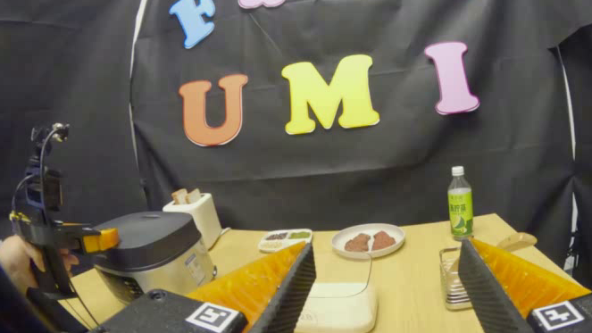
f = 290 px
> Report the depth value at the spot at pixel [541, 286]. Tell me briefly.
Maybe 7.0 cm.
> does the camera sit more than 30 cm from the spot at pixel [252, 289]
Return a boolean.
False
> Can you measure the spot at pixel [460, 10] to the spot at pixel [439, 185]? Tell me briefly.
Close to 78.3 cm.
> How much is the distance from the spot at pixel [574, 33] to the spot at pixel [252, 289]? Tell me briefly.
I get 108.8 cm.
> How far from the camera would you say the spot at pixel [415, 4] is? Tell me briefly.
Close to 86.6 cm.
